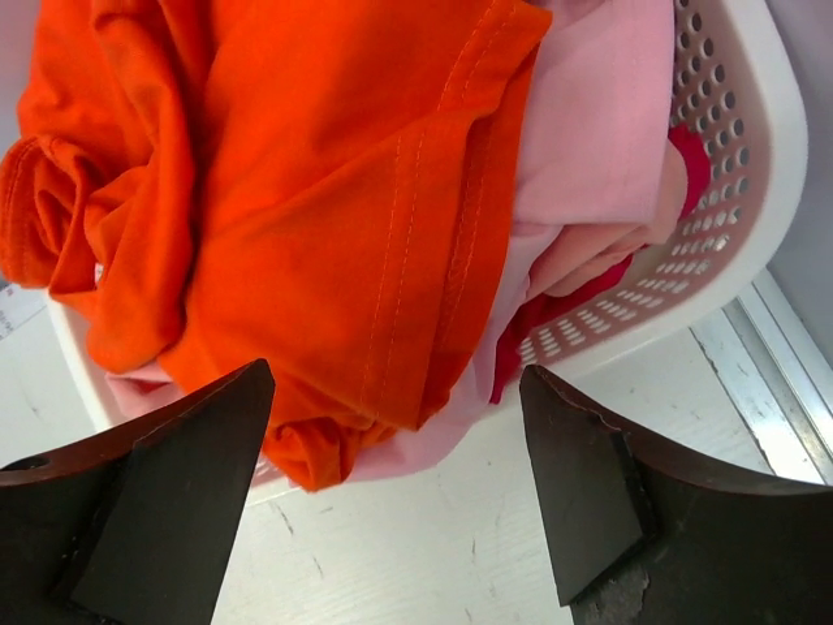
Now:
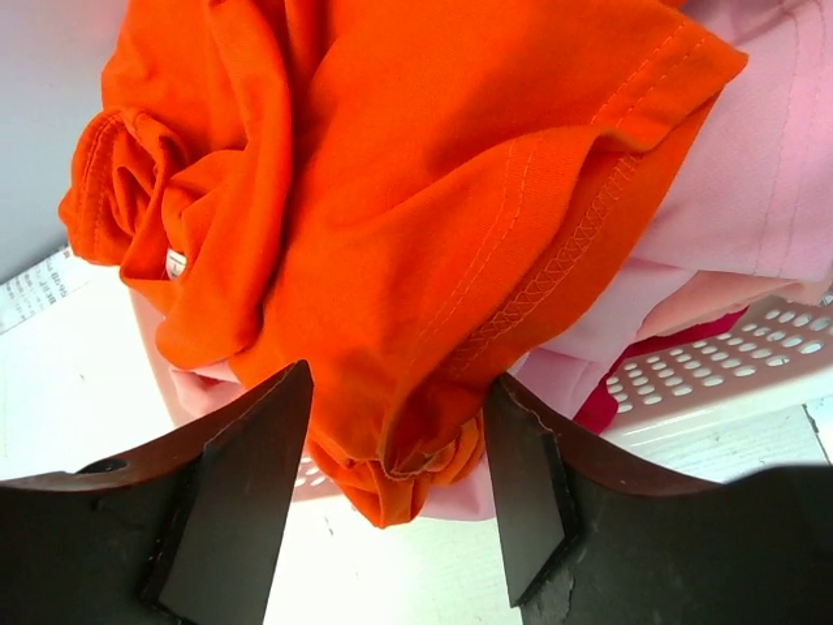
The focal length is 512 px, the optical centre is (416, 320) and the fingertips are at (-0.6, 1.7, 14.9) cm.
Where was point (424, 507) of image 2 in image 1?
[355, 467]
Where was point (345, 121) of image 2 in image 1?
[238, 123]
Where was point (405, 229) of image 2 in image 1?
[310, 218]
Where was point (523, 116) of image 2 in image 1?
[388, 91]
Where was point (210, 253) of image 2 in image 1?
[124, 256]
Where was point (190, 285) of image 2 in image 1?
[108, 289]
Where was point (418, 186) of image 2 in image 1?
[313, 177]
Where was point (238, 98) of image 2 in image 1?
[139, 113]
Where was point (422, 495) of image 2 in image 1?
[351, 456]
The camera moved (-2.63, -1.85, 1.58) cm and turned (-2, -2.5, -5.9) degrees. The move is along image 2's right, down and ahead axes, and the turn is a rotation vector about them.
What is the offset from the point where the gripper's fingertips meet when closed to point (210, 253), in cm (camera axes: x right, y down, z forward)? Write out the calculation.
Match in image 1: (124, 256)
Lens distortion: small
With the camera's turn undone = (124, 256) rotated by (2, 2.5, 5.9) degrees = (160, 211)
Shift in x = 160 - 210 = -50 px
Pixels from centre = 160 - 416 = -256 px
Depth = (focal length · move right - pixels from centre · move ahead) / shift = (512 · (-2.63) - (-256) · 1.58) / (-50) = (-1346.56 - (-404.48)) / (-50) = -942.08 / (-50) = 18.8 cm
Right of the camera = (x - centre x) · depth / focal length = (210 - 416) · 18.8 / 512 = -7.6 cm
Down from the camera = (y - centre y) · depth / focal length = (253 - 320) · 18.8 / 512 = -2.5 cm
From the fingertips = (right, down, depth) - fingertips = (-7.6, -2.5, 18.8) - (-0.6, 1.7, 14.9) = (-7.0, -4.2, 3.9) cm
Between the fingers? no
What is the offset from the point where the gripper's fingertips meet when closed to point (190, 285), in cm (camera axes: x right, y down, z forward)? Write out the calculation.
Match in image 1: (108, 289)
Lens distortion: small
With the camera's turn undone = (108, 289) rotated by (2, 2.5, 5.9) degrees = (142, 242)
Shift in x = 142 - 190 = -48 px
Pixels from centre = 142 - 416 = -274 px
Depth = (focal length · move right - pixels from centre · move ahead) / shift = (512 · (-2.63) - (-274) · 1.58) / (-48) = (-1346.56 - (-432.92)) / (-48) = -913.64 / (-48) = 19.0 cm
Right of the camera = (x - centre x) · depth / focal length = (190 - 416) · 19.0 / 512 = -8.4 cm
Down from the camera = (y - centre y) · depth / focal length = (285 - 320) · 19.0 / 512 = -1.3 cm
From the fingertips = (right, down, depth) - fingertips = (-8.4, -1.3, 19.0) - (-0.6, 1.7, 14.9) = (-7.8, -3.0, 4.1) cm
Between the fingers? no
